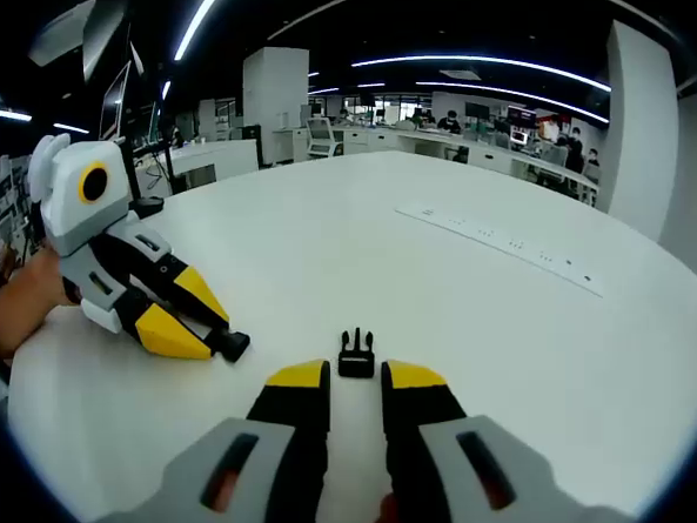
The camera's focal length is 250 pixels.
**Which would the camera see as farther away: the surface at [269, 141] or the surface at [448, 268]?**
The surface at [269, 141].

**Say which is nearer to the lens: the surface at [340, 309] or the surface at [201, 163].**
The surface at [340, 309].

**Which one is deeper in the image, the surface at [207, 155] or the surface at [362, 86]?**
The surface at [362, 86].

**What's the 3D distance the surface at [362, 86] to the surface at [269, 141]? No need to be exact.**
About 2.5 m.

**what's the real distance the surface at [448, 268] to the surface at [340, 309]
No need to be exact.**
About 0.1 m.

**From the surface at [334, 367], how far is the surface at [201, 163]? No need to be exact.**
About 2.1 m.

